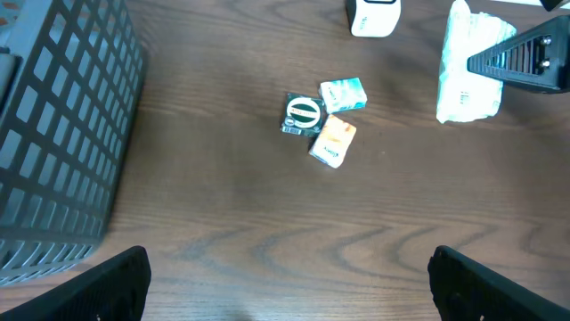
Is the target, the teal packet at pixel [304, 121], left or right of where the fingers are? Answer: The teal packet at pixel [304, 121]? right.
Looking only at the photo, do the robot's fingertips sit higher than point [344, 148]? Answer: No.
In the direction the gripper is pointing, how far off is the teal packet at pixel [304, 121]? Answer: 384 mm ahead.
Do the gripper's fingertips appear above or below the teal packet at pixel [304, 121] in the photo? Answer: The gripper's fingertips appear below the teal packet at pixel [304, 121] in the photo.
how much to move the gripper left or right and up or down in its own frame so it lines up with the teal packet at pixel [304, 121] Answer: Shift 27 mm to the right and 79 mm down.
